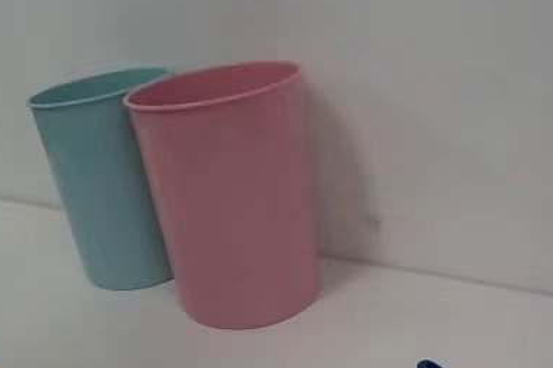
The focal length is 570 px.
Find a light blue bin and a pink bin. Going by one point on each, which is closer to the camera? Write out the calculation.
Light blue bin: at (90, 145), depth ≈ 56.2 cm
Pink bin: at (229, 173), depth ≈ 46.7 cm
Comparison: 46.7 < 56.2
Answer: pink bin
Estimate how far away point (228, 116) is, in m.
0.445
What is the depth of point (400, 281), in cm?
56.8
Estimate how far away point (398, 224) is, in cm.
56.6
